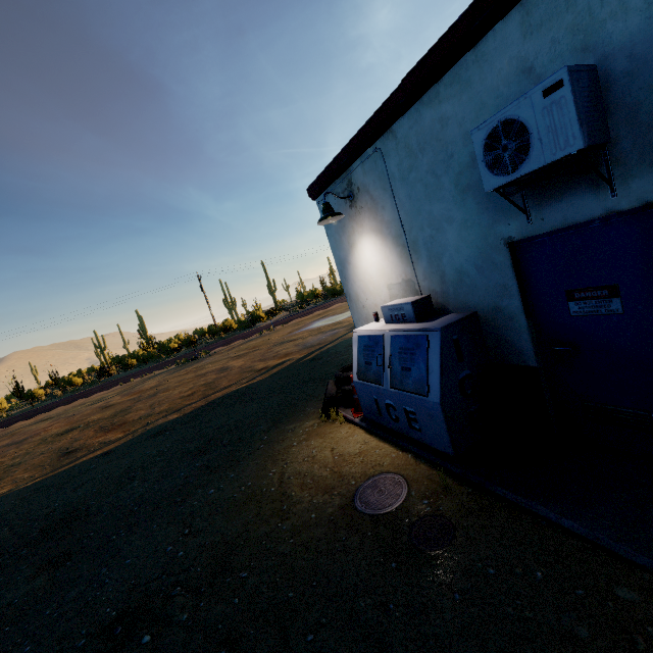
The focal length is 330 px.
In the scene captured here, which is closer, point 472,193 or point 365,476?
point 472,193

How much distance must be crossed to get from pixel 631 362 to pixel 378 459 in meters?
2.92

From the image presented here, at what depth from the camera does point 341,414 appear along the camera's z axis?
603 centimetres

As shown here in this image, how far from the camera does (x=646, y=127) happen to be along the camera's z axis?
7.27 feet

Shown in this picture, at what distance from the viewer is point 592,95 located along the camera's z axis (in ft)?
7.43

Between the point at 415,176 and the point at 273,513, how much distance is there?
15.2 ft

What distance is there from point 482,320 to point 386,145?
102 inches

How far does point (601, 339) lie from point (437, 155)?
2506mm

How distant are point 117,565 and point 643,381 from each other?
625cm

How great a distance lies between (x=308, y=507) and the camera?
4.04m

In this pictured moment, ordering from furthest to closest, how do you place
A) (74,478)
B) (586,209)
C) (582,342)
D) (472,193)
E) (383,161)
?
(74,478)
(383,161)
(472,193)
(582,342)
(586,209)

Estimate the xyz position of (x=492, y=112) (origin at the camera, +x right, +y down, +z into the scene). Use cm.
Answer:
(154, -199, 304)

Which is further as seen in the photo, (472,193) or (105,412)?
(105,412)

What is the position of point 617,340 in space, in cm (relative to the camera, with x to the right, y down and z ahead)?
(252, 12, 283)

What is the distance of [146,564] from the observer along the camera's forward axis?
410 cm

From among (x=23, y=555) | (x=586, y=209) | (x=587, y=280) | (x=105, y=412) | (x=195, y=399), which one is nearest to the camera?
(x=586, y=209)

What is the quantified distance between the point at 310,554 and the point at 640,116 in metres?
4.53

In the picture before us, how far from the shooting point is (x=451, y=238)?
3.90 meters

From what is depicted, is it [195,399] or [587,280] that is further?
[195,399]

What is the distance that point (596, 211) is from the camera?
8.55 ft

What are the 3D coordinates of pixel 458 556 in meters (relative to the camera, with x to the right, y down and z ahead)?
(1.10, 1.91, 2.71)

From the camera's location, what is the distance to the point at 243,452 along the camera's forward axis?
6.45 metres

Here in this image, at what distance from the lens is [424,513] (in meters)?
3.28
